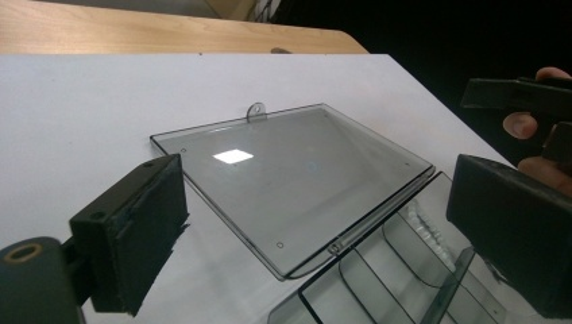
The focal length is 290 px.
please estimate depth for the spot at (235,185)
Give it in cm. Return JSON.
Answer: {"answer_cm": 19.5}
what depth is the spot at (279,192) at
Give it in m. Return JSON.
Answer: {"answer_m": 0.209}
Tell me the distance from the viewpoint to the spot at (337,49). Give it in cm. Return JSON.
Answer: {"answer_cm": 50.9}
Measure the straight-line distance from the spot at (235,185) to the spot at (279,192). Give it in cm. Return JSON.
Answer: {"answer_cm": 3.3}
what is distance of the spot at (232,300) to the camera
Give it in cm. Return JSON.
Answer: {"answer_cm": 14.7}
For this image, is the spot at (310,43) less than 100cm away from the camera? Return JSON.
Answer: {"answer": true}
